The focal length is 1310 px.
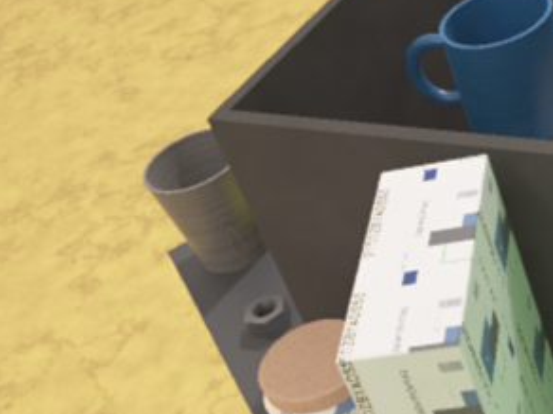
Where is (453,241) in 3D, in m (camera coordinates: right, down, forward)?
(0.088, 0.017, 0.653)

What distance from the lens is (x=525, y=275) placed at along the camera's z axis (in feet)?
2.458

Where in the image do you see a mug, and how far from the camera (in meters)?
[502, 72], 0.860 meters

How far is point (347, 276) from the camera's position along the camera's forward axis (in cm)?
88.3

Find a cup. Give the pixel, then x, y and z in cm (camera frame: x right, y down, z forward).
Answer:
[205, 205], at (-5.6, -0.1, 105.9)

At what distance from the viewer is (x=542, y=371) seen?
2.466 feet

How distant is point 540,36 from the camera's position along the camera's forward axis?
85.3cm

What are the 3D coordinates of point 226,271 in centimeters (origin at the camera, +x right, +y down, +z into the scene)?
(-4.2, 5.4, 110.9)

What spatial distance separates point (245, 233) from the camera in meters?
1.089

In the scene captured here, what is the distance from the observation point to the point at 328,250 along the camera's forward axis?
2.872 feet

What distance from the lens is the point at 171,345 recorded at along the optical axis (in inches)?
97.74

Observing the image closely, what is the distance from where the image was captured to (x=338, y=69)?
3.071ft

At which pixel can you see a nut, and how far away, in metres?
[267,316], 1.013 metres
